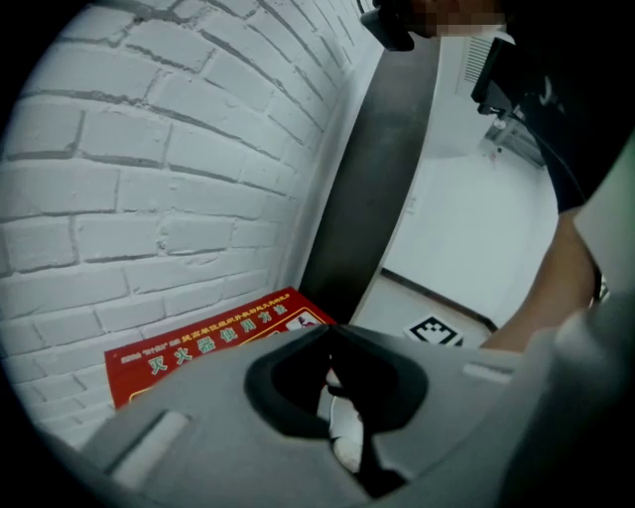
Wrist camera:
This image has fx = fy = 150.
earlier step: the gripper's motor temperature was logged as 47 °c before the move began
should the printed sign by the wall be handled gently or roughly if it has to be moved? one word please gently
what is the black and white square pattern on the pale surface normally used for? visual tracking or locating
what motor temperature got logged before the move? the motor temperature was logged as 47 °c.
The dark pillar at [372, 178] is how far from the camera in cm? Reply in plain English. Around 34.4cm.
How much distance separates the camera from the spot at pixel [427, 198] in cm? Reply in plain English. I'd estimate 236.1cm.
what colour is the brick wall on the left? white
